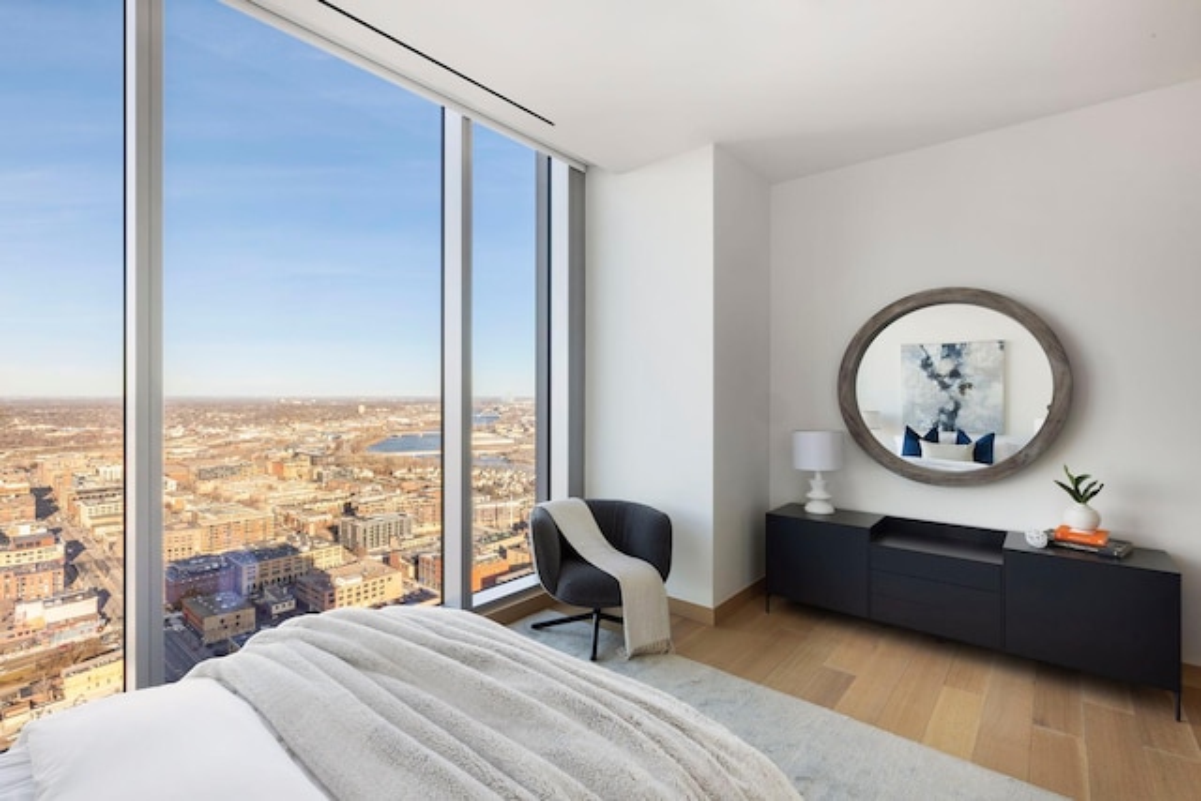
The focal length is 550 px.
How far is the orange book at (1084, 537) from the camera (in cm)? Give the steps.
Endpoints: (1053, 533), (1109, 538)
Real size ~ 25.7 cm
Apparent size = sqrt((1109 - 1053)**2 + (538 - 533)**2) = 56 px
Distance from the camera = focal length * real size / apparent size = 550 * 25.7 / 56 = 252.4 cm
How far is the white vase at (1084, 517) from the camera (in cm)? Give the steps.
Endpoints: (1063, 519), (1100, 519)
Real size ~ 17.6 cm
Apparent size = 1100 - 1063 = 37 px
Distance from the camera = focal length * real size / apparent size = 550 * 17.6 / 37 = 261.6 cm
